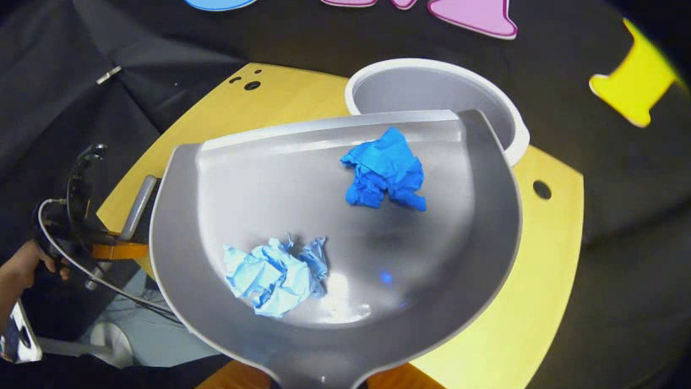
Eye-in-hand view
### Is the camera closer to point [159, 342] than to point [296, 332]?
No

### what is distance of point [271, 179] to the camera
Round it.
About 6 inches

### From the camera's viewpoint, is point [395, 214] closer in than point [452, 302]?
No

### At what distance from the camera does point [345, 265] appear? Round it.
About 6 inches

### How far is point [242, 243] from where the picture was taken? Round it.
About 6 inches

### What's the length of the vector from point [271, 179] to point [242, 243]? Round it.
About 2 inches

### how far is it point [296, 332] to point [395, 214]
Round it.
About 4 inches

